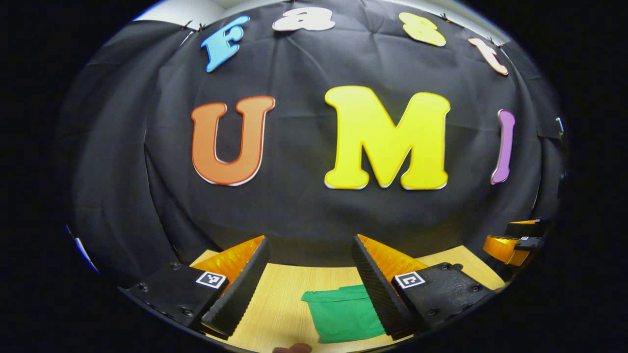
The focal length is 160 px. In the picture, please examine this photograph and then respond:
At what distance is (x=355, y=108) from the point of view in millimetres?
276

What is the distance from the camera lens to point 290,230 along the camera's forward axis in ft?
1.111

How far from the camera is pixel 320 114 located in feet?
0.965

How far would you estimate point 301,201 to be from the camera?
1.061 feet

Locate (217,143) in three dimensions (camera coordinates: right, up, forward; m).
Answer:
(-0.227, 0.095, 0.313)

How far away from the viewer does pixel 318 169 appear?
0.312m

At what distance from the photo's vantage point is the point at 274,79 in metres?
0.288

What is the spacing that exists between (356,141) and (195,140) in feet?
1.285

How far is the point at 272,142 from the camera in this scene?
0.307 m

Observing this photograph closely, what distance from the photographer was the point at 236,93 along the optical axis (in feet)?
0.956

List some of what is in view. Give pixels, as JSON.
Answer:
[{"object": "pale wooden tabletop", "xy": [287, 294]}]

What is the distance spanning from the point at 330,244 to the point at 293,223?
4.23 inches

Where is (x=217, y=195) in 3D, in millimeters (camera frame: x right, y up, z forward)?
(-234, -48, 330)

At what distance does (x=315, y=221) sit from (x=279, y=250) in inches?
5.43

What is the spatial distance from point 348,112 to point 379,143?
0.308 feet
